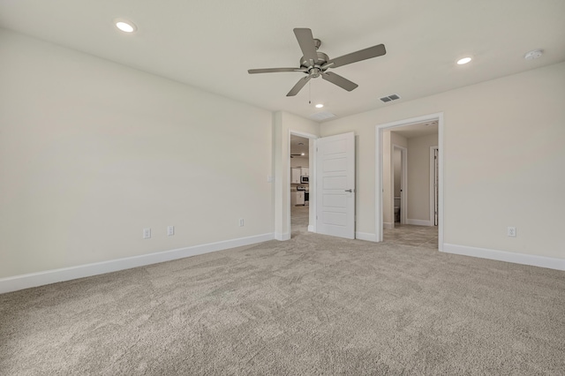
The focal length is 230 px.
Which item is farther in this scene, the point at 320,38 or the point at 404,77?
the point at 404,77

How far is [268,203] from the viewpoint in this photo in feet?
15.1

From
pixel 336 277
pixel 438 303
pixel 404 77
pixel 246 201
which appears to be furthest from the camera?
pixel 246 201

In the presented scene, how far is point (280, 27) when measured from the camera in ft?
7.29

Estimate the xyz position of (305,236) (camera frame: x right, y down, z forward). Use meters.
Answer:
(0.50, 1.03, 4.95)

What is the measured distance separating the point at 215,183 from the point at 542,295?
4.08 metres

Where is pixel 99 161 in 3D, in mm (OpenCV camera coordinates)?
(-2198, -312, 2768)

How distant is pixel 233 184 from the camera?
13.3 feet

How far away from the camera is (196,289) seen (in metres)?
2.35

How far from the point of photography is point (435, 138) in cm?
631

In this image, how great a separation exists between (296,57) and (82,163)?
2.77 m

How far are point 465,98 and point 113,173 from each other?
507cm

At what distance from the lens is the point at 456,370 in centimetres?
130

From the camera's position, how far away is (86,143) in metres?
2.68

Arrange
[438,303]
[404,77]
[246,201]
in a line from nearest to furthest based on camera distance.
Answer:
[438,303] → [404,77] → [246,201]

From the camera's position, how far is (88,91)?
2.70 metres

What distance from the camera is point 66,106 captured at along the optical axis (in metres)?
2.57

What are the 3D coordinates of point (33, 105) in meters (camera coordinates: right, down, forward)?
(-2.60, -0.86, 2.40)

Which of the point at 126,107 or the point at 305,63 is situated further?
the point at 126,107

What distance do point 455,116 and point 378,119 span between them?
123 cm

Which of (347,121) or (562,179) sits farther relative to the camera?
(347,121)

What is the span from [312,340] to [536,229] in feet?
11.4

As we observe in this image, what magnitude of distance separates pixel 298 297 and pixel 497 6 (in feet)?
10.0
